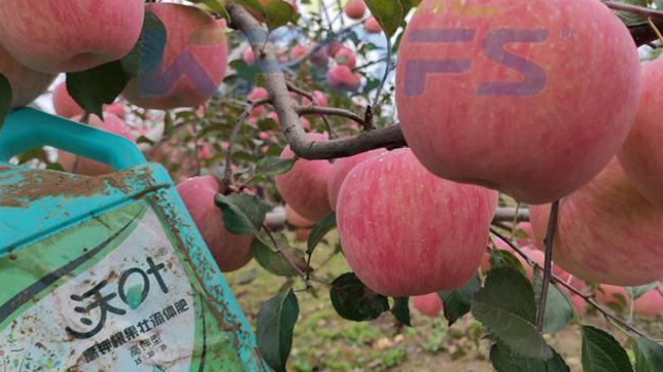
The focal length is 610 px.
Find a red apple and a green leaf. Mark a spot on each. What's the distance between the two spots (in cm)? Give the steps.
Red apple: pixel (515, 82), depth ≈ 23.0 cm
Green leaf: pixel (277, 330), depth ≈ 42.8 cm
Offset across the image ≈ 19.4 cm
Depth offset = 42.8 - 23.0 = 19.8 cm
Distance = √(offset across the image² + depth offset²) = √(19.4² + 19.8²) = 27.7 cm
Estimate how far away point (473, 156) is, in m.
0.240
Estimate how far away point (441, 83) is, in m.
0.239
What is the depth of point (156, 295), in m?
0.403
